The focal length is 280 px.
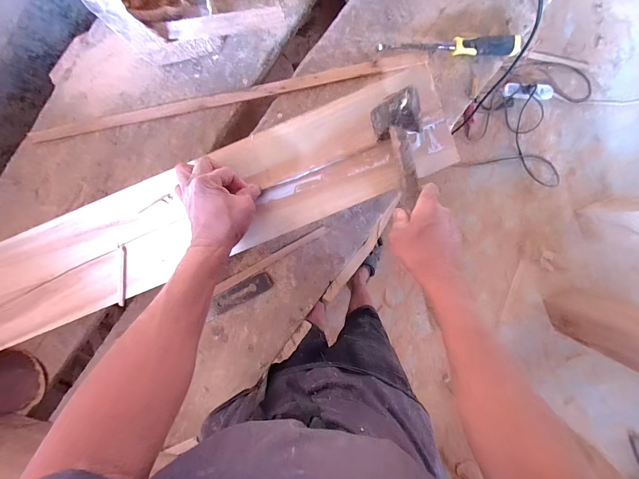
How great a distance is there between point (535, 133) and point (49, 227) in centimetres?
159.8

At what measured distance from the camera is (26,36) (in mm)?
547

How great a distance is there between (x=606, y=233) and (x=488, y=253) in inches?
17.00

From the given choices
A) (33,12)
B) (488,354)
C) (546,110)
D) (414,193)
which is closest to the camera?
(488,354)

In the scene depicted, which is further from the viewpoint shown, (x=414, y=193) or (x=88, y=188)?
(x=88, y=188)

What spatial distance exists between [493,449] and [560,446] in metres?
0.054

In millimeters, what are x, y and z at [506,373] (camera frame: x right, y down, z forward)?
(195, 140, 297)

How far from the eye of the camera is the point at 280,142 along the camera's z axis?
1.326ft

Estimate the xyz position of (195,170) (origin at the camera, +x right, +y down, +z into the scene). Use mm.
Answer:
(-164, -91, 378)

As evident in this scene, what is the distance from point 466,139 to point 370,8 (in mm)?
878

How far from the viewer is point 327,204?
1.396 ft

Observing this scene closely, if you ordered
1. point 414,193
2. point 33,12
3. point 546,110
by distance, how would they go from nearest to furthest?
point 414,193
point 33,12
point 546,110

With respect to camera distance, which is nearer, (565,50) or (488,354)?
(488,354)

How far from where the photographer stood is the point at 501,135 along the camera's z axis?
48.09 inches

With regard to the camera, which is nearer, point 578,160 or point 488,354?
point 488,354

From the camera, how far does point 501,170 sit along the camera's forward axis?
4.121ft

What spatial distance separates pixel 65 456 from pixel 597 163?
180.0cm

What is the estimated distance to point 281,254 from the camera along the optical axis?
58.5cm

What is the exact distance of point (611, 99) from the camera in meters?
1.218

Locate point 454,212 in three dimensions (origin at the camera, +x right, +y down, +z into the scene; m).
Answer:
(0.607, -0.122, 1.285)

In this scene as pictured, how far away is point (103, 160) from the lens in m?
0.572

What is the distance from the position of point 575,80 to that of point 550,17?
0.273m

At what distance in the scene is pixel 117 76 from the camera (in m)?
0.550
